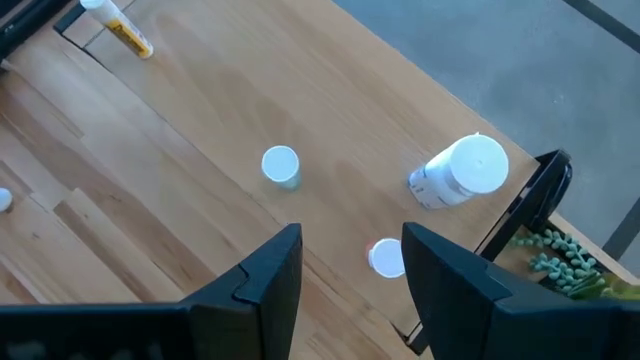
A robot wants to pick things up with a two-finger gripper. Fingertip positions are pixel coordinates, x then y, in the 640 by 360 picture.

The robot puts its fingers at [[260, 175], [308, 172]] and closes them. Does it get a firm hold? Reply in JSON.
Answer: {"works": true}

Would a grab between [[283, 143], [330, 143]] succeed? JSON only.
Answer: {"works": false, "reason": "slips"}

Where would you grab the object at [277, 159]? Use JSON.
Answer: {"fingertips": [[259, 187], [310, 157]]}

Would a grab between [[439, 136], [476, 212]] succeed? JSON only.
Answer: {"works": true}

